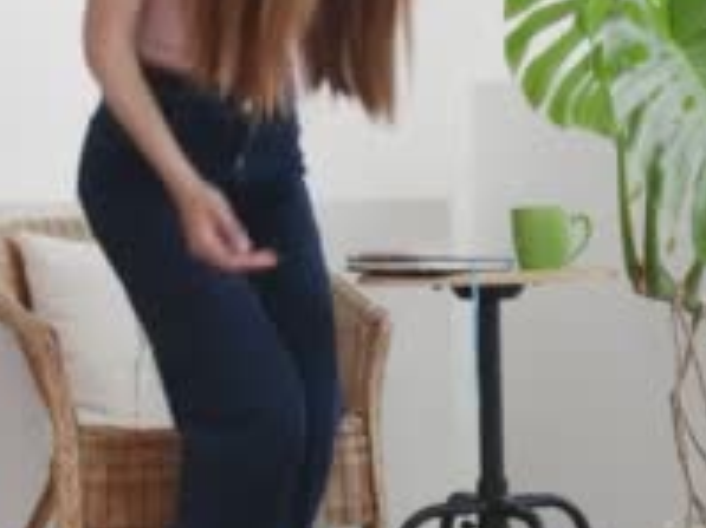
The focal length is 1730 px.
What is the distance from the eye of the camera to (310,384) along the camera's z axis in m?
2.08

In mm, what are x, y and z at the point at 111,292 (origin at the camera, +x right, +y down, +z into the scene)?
(-358, 42, 2573)

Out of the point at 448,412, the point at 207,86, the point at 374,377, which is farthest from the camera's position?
the point at 448,412

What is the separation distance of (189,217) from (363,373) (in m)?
0.59

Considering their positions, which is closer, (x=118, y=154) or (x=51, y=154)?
(x=118, y=154)

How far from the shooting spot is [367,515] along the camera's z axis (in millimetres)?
2345

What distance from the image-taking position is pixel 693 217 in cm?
169

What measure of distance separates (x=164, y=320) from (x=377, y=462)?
0.51 m

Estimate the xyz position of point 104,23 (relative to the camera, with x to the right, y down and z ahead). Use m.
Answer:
(-0.26, -0.26, 1.84)

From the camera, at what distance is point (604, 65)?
5.92ft

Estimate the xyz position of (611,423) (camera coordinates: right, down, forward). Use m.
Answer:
(0.41, 0.25, 2.70)

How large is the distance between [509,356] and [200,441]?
3.60 ft

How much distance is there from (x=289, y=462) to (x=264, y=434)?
0.15 ft

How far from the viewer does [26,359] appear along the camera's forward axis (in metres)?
2.35

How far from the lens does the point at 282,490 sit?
1955mm

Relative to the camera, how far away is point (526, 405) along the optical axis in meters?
2.91

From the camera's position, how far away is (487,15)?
3801 millimetres

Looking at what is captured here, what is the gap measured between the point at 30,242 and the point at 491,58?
155cm

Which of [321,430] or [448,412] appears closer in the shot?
[321,430]

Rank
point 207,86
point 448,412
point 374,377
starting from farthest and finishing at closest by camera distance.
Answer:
point 448,412 > point 374,377 > point 207,86

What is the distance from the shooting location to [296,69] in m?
2.05

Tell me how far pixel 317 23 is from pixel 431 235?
0.83 metres

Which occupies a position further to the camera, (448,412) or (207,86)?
(448,412)
